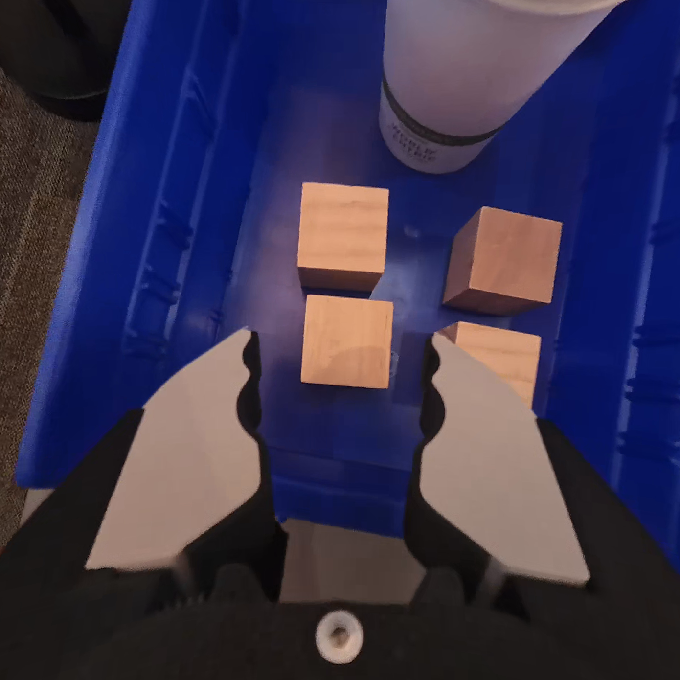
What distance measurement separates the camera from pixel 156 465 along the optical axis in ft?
0.25

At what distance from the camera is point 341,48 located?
0.23 metres

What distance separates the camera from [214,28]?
0.514ft

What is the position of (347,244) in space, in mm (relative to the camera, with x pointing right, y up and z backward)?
(3, 41, -177)

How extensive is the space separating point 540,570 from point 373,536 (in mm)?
162

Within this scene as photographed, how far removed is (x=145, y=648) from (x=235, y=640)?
1.1 cm

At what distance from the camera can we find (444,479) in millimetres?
73

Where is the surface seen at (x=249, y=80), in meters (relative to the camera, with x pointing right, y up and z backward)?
(-0.042, 0.120, -0.195)

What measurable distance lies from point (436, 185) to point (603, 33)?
0.13 meters

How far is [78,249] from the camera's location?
11.1 centimetres

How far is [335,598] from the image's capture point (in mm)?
198

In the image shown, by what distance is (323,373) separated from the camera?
172mm

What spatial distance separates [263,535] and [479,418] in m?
0.05

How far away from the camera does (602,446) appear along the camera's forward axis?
17.1 centimetres

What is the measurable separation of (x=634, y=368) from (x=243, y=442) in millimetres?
170

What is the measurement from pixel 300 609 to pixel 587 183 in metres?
0.26

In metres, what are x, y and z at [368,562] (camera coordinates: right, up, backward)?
(0.015, -0.119, -0.202)

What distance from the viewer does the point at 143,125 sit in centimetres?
12.7
